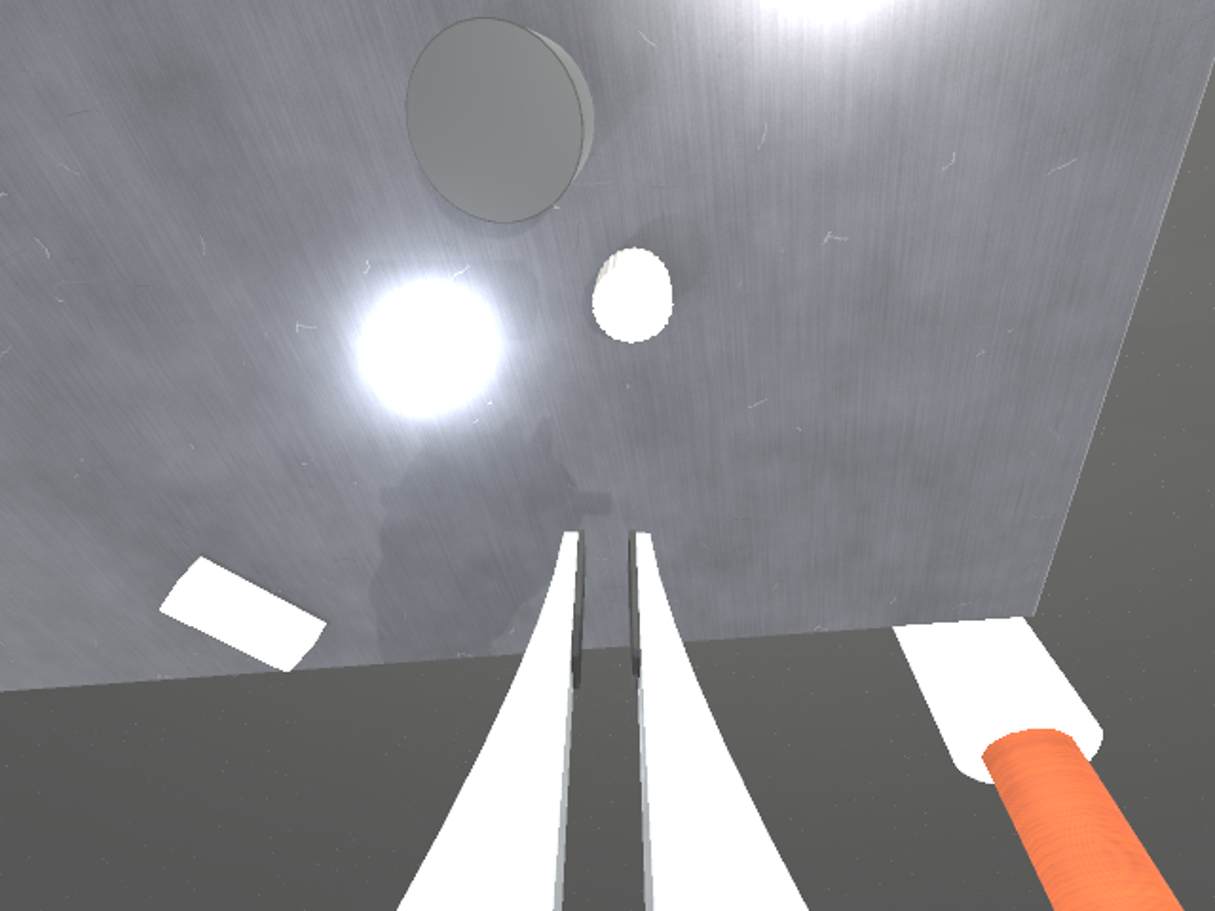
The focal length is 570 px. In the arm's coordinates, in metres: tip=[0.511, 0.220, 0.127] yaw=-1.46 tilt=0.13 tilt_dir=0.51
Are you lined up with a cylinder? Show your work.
Cylinder: pixel (498, 118)
Spot straight below the gripper: (623, 340)
Error right in the image ≈ -0.040 m
Error up in the image ≈ 0.079 m
Image right, in the arm's axes = (cos(yaw), sin(yaw)) = (cos(-1.46), sin(-1.46)) = (0.111, -0.994)
Image up, in the arm's axes = (-sin(yaw), cos(yaw)) = (0.994, 0.111)
Move = error right · image right + error up · image up = -0.040 · (0.111, -0.994) + 0.079 · (0.994, 0.111) = (0.074, 0.049) m
Goal = tip + move = (0.511, 0.220) + (0.074, 0.049) = (0.585, 0.269) m
Length of the move = √(0.074² + 0.049²) = 0.089 m
Lined up (within 0.02 m)? 0.089 ≥ 0.02, so no
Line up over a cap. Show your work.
Cap: pixel (633, 295)
Spot straight below the gripper: (623, 340)
Error right in the image ≈ 0.003 m
Error up in the image ≈ 0.019 m
Image right, in the arm's axes = (cos(yaw), sin(yaw)) = (cos(-1.46), sin(-1.46)) = (0.111, -0.994)
Image up, in the arm's axes = (-sin(yaw), cos(yaw)) = (0.994, 0.111)
Move = error right · image right + error up · image up = 0.003 · (0.111, -0.994) + 0.019 · (0.994, 0.111) = (0.019, -0.001) m
Goal = tip + move = (0.511, 0.220) + (0.019, -0.001) = (0.530, 0.219) m
Length of the move = √(0.019² + (-0.001)²) = 0.019 m
Lined up to begin with (within 0.02 m)? 0.019 < 0.02, so yes
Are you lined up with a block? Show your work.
Block: pixel (242, 615)
Spot straight below the gripper: (623, 340)
Error right in the image ≈ -0.228 m
Error up in the image ≈ -0.183 m
Image right, in the arm's axes = (cos(yaw), sin(yaw)) = (cos(-1.46), sin(-1.46)) = (0.111, -0.994)
Image up, in the arm's axes = (-sin(yaw), cos(yaw)) = (0.994, 0.111)
Move = error right · image right + error up · image up = -0.228 · (0.111, -0.994) + (-0.183) · (0.994, 0.111) = (-0.207, 0.206) m
Goal = tip + move = (0.511, 0.220) + (-0.207, 0.206) = (0.304, 0.426) m
Length of the move = √((-0.207)² + 0.206²) = 0.292 m
Lined up (within 0.02 m)? 0.292 ≥ 0.02, so no
